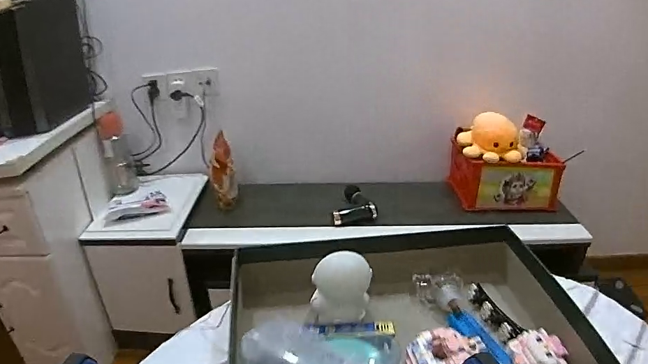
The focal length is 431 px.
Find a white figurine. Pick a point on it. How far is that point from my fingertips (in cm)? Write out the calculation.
Where the fingertips would meet: at (275, 344), depth ≈ 13.1 cm
White figurine: at (339, 278), depth ≈ 33.9 cm
Ahead = object depth - fingertip depth = 33.9 - 13.1 = 20.8 cm
Right of the fingertips ≈ 5.0 cm
Down from the fingertips ≈ 0.2 cm
Distance = √(ahead² + right² + down²) = √(20.8² + 5.0² + 0.2²) = 21.4 cm
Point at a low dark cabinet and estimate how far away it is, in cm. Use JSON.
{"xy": [392, 206], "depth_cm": 121.3}
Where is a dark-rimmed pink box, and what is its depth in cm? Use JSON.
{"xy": [589, 337], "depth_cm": 26.1}
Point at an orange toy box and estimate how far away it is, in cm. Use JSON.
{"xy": [504, 178], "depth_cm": 110.6}
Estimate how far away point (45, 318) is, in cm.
109.0
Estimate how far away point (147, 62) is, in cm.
123.4
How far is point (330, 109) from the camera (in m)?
1.27
